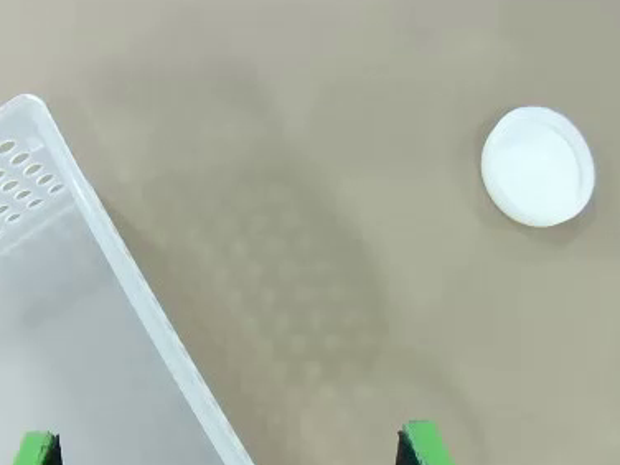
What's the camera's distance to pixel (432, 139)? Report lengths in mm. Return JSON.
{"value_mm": 266}

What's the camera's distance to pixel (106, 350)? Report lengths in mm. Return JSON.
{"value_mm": 243}

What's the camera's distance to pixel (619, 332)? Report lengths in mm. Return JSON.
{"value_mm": 252}

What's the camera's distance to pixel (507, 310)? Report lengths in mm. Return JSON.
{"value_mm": 252}

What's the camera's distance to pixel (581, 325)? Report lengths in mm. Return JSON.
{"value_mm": 252}

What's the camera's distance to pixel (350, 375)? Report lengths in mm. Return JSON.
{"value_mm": 245}

